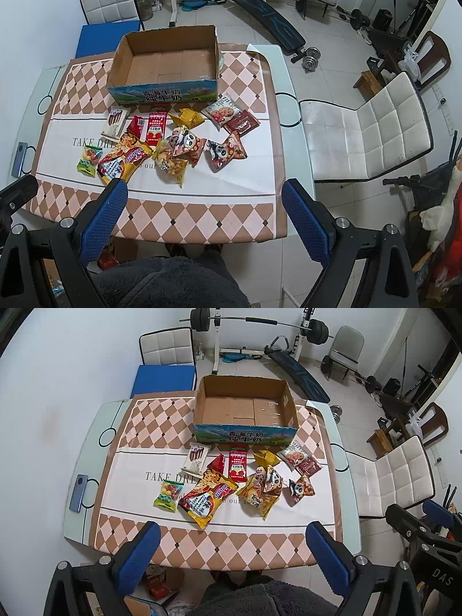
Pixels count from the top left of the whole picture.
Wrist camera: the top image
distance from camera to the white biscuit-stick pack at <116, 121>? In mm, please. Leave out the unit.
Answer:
584
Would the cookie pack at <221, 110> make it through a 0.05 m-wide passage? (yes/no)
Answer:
No.
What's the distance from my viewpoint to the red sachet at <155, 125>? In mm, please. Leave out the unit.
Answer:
592
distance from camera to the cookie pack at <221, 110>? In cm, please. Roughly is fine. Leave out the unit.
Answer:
60
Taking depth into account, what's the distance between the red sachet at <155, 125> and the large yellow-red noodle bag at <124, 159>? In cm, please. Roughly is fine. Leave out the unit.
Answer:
14
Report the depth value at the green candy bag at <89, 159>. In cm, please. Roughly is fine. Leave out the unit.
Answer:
53
